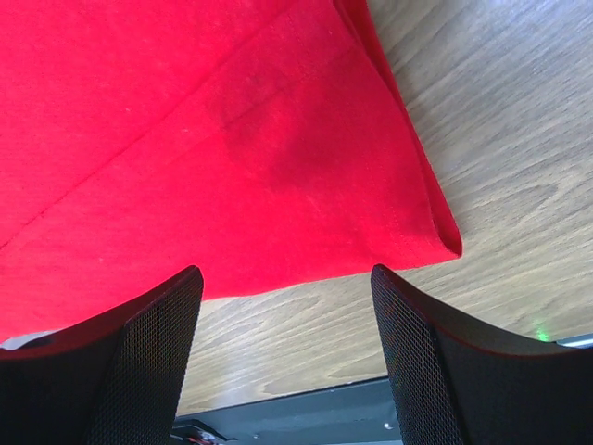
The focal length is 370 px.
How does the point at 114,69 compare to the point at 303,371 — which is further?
the point at 303,371

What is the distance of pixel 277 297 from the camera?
26.0cm

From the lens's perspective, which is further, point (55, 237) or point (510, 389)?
point (55, 237)

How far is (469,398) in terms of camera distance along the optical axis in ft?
0.21

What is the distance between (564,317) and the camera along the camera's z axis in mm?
208

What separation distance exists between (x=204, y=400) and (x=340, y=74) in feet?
1.54

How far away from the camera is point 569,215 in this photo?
15.9cm

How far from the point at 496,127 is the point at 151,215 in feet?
0.61

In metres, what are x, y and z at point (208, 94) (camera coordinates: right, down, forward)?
(-0.038, -0.055, 0.154)

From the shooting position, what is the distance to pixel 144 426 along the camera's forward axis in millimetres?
95

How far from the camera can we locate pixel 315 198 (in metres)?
0.18

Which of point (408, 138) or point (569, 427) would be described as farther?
point (408, 138)

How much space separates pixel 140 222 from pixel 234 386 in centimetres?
26.3

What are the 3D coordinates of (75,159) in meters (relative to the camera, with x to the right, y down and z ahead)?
(-0.125, -0.036, 0.201)

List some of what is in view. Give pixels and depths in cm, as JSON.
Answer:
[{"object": "red t-shirt", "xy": [184, 131], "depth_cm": 17.0}]

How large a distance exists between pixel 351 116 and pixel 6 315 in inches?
17.31

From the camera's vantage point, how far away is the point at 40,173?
0.708ft

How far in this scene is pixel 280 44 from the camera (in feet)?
0.44
